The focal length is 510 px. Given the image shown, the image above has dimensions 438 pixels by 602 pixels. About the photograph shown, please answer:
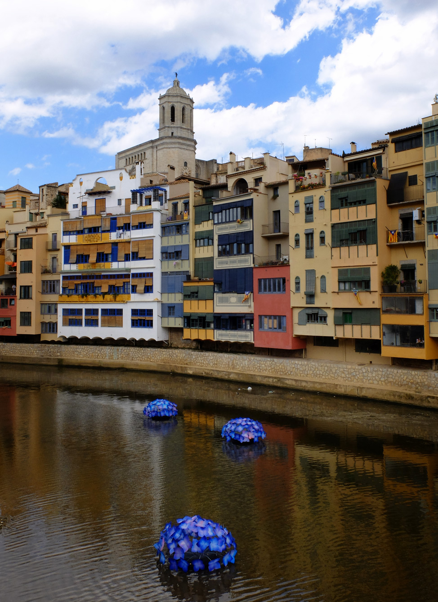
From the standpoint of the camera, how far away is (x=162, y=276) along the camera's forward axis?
4453 centimetres

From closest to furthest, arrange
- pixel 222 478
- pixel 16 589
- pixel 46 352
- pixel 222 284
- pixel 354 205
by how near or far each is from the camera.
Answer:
1. pixel 16 589
2. pixel 222 478
3. pixel 354 205
4. pixel 222 284
5. pixel 46 352

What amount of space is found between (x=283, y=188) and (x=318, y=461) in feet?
73.8

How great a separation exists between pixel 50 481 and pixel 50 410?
500 inches

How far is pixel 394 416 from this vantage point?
84.8 feet

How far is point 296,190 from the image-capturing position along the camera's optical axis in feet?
115

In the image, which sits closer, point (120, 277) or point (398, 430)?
point (398, 430)

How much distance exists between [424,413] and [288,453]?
349 inches

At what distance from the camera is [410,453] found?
816 inches

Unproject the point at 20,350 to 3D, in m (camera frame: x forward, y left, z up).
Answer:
(49.28, 19.26, -4.82)

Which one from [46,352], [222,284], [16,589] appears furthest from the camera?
[46,352]

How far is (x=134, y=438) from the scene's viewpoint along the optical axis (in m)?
24.0

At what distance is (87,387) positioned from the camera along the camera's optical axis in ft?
124

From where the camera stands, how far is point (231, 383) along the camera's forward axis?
119 feet

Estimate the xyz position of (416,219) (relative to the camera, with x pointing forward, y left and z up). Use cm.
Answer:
(2881, -1118, 465)

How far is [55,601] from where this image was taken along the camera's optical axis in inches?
440

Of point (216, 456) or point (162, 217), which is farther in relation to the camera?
point (162, 217)

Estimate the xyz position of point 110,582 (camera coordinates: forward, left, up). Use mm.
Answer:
(11828, 2528, -6558)

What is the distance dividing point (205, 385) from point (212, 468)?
16.6 meters

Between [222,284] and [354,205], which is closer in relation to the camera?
[354,205]

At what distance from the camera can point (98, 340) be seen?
48906mm

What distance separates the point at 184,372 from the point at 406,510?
2598cm

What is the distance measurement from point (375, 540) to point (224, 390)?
2117 cm
